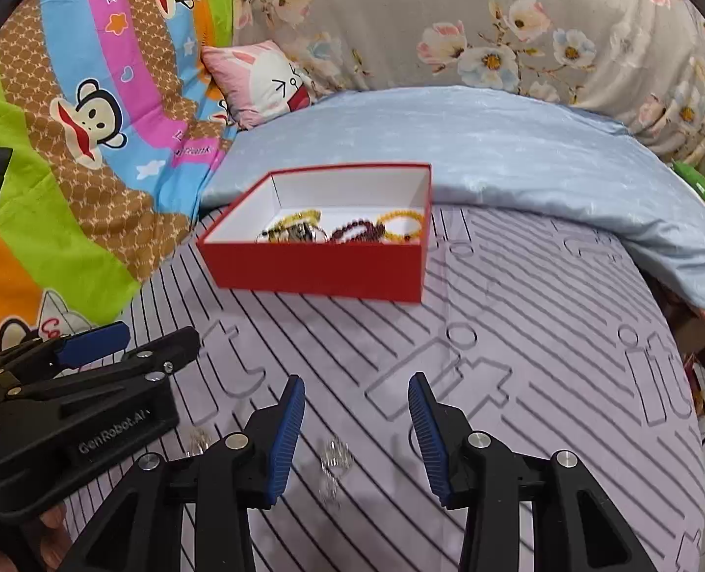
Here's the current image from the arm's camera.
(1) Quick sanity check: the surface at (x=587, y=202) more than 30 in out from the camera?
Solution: No
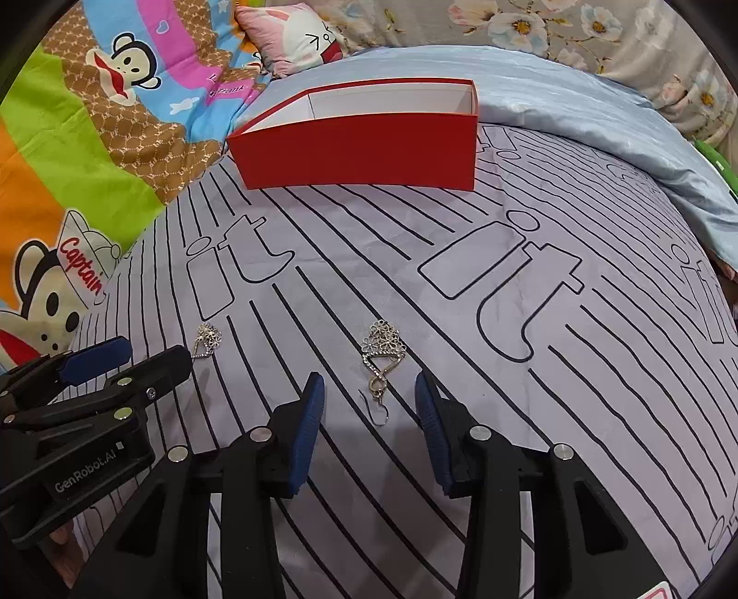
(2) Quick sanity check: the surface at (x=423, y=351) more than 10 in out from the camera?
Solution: No
